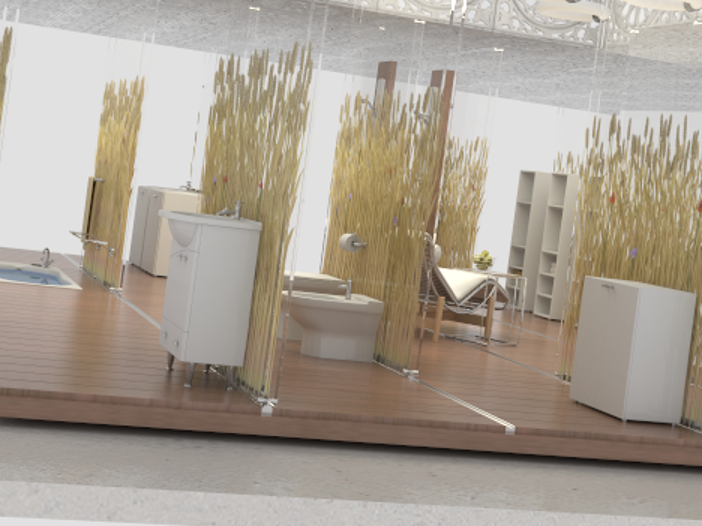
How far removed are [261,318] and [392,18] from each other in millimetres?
3088

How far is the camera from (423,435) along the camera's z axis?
6.42 m

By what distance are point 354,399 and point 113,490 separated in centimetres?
201

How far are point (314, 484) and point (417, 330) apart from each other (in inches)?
98.8

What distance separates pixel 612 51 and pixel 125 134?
13.3ft

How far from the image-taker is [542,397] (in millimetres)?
7776

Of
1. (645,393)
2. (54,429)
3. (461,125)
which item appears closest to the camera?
(54,429)

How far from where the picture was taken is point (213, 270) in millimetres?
6427

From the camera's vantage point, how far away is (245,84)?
23.2ft

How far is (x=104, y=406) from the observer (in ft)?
19.4

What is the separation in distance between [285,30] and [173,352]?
168 centimetres

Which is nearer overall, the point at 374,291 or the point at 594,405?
the point at 594,405

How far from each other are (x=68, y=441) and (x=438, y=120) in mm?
3145

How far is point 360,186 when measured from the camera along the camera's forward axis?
889cm

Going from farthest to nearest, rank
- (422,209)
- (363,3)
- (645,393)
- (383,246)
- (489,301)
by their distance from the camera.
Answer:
(489,301)
(363,3)
(383,246)
(422,209)
(645,393)

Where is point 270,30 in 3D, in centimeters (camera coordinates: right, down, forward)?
(-41, -118, 669)

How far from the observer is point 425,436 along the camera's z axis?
643 centimetres

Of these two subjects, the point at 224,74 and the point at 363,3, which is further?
the point at 363,3

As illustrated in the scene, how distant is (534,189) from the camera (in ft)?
45.8

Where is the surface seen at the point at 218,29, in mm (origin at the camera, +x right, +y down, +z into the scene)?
(-1354, -2384, 13403)

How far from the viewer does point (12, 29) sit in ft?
24.7

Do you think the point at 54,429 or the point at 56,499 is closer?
the point at 56,499

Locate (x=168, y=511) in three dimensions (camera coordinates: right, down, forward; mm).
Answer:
(-693, 942, 5090)
